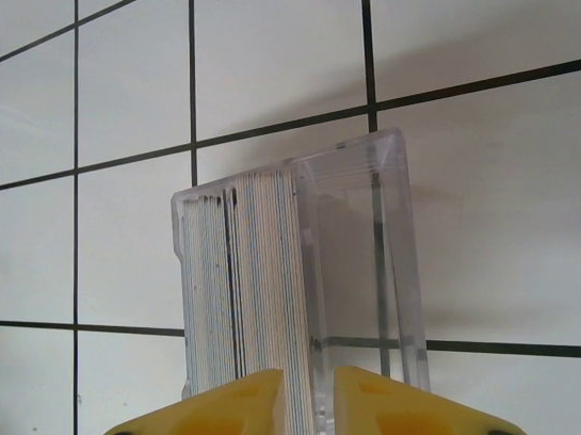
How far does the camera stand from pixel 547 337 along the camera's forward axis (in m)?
0.144

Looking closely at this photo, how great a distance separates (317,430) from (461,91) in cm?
13.5

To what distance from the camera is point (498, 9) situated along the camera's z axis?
162 mm

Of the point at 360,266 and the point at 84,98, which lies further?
the point at 84,98

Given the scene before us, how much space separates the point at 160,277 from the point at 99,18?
0.175m

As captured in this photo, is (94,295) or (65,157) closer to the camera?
(94,295)

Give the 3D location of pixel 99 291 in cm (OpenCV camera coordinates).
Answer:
(-11.6, 4.5, 25.7)

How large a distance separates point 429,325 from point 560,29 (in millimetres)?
119

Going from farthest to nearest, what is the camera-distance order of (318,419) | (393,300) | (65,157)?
(65,157)
(393,300)
(318,419)

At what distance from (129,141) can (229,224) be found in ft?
0.483

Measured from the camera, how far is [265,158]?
20.7 centimetres

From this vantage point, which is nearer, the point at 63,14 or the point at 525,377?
the point at 525,377

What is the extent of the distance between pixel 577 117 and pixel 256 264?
12.3 cm

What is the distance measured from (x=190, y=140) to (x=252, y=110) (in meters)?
0.041

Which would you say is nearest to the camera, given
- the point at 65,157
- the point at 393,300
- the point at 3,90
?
the point at 393,300

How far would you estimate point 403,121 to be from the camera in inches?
6.92

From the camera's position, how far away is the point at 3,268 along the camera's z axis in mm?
309

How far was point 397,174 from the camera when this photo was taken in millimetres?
173

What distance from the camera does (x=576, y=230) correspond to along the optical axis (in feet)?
0.470

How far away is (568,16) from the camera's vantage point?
0.494ft

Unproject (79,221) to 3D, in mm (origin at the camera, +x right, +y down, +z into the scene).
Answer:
(-135, 3, 271)

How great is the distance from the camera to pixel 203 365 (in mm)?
143

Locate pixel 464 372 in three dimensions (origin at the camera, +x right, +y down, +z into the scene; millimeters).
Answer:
(66, 59, 156)
